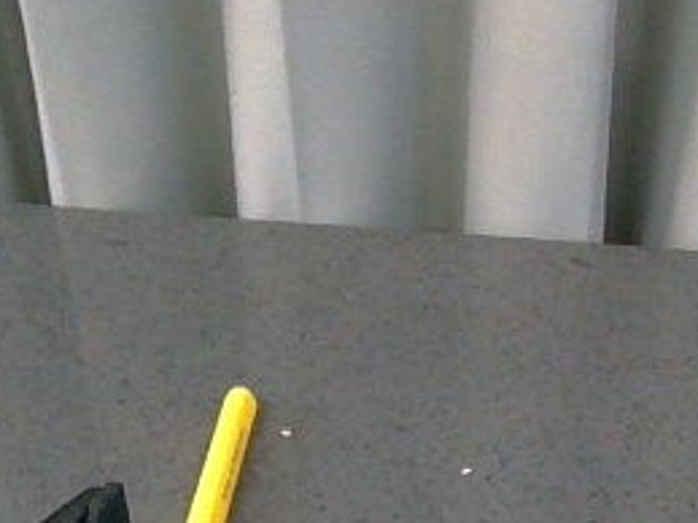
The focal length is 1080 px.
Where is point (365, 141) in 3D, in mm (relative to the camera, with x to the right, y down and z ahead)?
(11, -72, 661)

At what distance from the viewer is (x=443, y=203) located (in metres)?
0.696

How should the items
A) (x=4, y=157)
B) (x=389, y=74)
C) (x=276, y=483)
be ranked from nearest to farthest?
1. (x=276, y=483)
2. (x=389, y=74)
3. (x=4, y=157)

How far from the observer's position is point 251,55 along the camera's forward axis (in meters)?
0.631

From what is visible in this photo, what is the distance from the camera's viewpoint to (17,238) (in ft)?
2.218

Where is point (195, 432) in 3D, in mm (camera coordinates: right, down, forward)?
(-70, 79, 503)

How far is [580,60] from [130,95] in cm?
27.0

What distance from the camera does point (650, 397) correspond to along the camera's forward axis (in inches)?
20.58

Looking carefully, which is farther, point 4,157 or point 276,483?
point 4,157

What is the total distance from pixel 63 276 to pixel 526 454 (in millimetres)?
297

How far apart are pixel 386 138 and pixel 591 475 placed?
0.271 metres

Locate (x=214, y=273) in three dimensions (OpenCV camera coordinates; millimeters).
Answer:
(-76, 7, 634)

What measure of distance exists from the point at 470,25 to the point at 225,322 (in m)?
0.220

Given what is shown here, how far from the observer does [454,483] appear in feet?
1.534

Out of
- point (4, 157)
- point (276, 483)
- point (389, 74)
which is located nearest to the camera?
point (276, 483)

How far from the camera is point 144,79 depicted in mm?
670

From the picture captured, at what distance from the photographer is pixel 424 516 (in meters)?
0.451

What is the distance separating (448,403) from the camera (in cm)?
52.0

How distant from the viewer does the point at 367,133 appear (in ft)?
2.162

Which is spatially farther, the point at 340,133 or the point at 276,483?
the point at 340,133

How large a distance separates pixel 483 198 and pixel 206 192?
7.42 inches

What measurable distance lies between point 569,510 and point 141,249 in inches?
12.74
